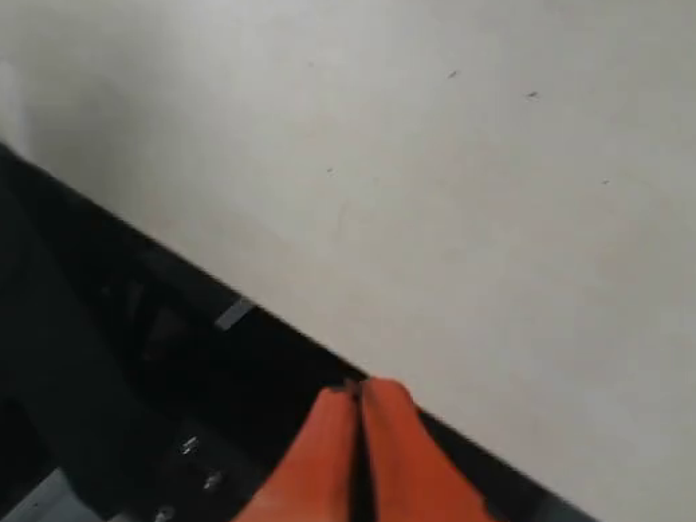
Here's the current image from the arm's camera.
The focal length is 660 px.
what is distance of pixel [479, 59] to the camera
32.5 cm

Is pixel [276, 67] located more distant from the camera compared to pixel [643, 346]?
Yes

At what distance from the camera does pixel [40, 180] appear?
46.5 cm

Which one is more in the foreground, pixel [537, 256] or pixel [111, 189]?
Pixel [537, 256]

